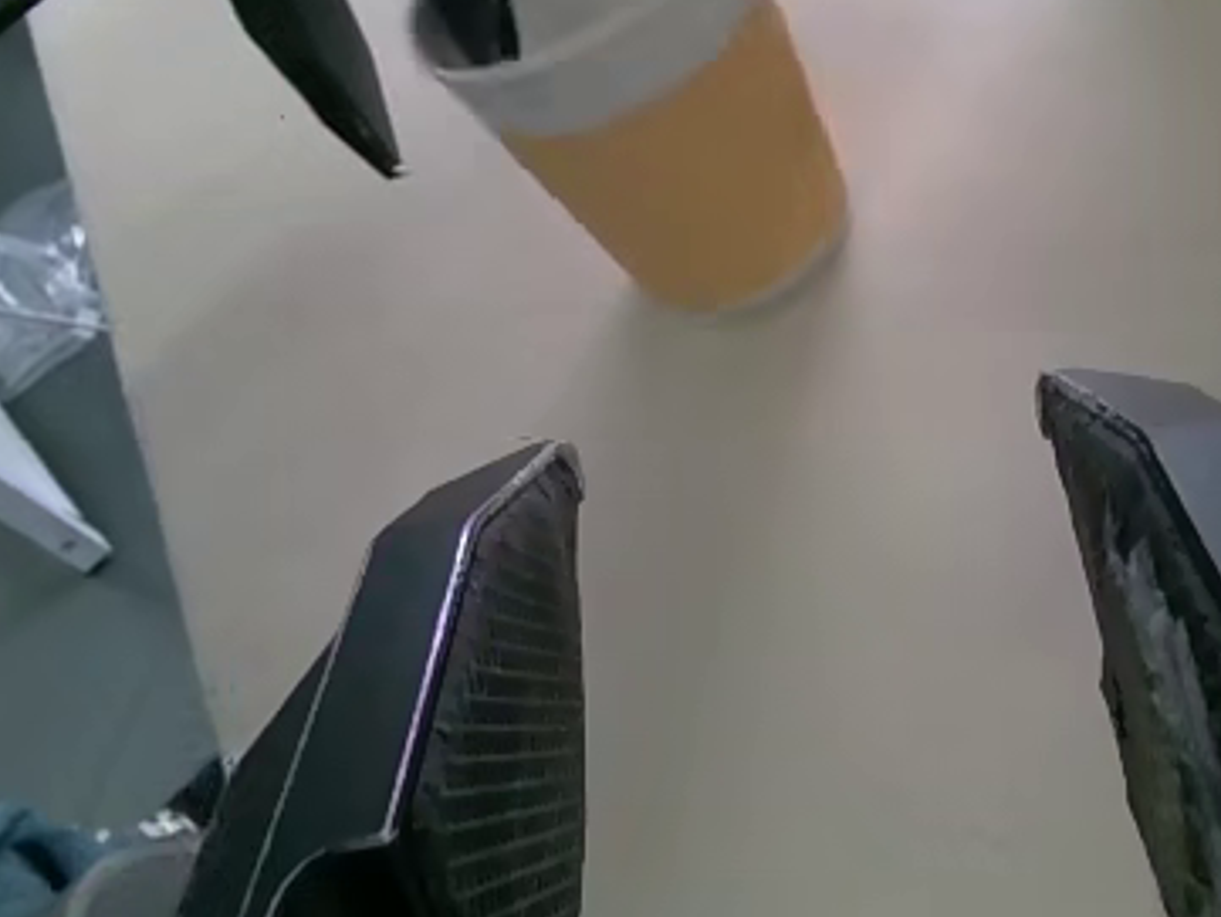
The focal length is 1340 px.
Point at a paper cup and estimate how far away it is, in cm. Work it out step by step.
Pixel: (654, 99)
Edge pixels: (504, 144), (785, 27)
Span in the image = sqrt((785 - 504)^2 + (144 - 27)^2) = 304 px
Actual span ≈ 6.4 cm
Depth = focal length * actual span / span in the image = 1340 * 6.4 / 304 = 28.2 cm
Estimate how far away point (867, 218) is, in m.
0.31
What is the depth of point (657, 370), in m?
0.31
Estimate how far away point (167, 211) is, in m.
0.44
